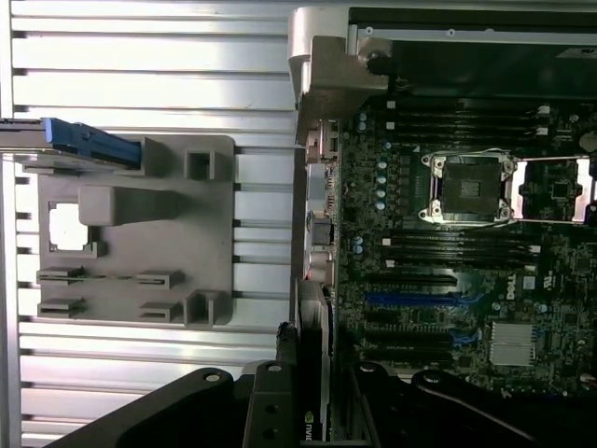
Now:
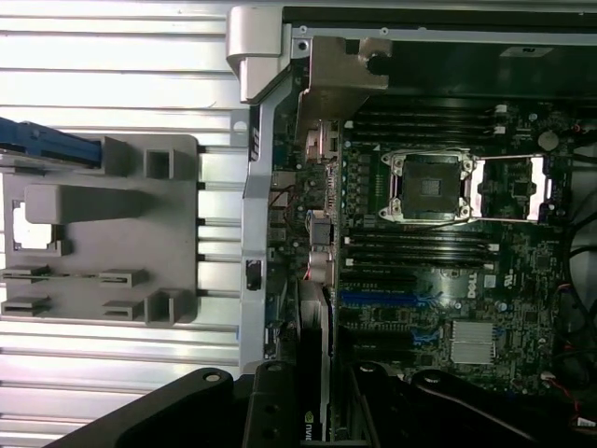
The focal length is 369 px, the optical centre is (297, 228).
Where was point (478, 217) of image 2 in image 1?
[519, 218]
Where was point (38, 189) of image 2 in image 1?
[92, 191]
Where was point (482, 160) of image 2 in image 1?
[524, 161]
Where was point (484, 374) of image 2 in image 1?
[523, 376]
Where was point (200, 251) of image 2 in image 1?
[236, 253]
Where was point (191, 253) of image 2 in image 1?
[227, 254]
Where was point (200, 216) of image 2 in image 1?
[236, 217]
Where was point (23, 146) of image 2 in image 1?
[76, 147]
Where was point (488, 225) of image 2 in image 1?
[528, 226]
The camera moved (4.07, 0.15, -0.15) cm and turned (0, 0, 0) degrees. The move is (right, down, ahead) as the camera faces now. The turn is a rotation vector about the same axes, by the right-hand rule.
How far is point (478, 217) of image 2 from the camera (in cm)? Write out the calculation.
In image 1: (519, 218)
Lens distortion: small
Corrected for the turn = (519, 218) rotated by (0, 0, 0) degrees = (519, 218)
Parallax in x = 519 - 478 = 41 px
Pixels from centre = 519 - 297 = 222 px
Depth = (focal length × move right - pixels from centre × move ahead) / parallax = (369 × 4.07 - 222 × (-0.15)) / 41 = (1501.83 - (-33.3)) / 41 = 1535.13 / 41 = 37.4 cm
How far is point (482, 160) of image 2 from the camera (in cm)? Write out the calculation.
In image 1: (524, 161)
Lens distortion: small
Corrected for the turn = (524, 161) rotated by (0, 0, 0) degrees = (524, 161)
Parallax in x = 524 - 482 = 42 px
Pixels from centre = 524 - 297 = 227 px
Depth = (focal length × move right - pixels from centre × move ahead) / parallax = (369 × 4.07 - 227 × (-0.15)) / 42 = (1501.83 - (-34.05)) / 42 = 1535.88 / 42 = 36.6 cm
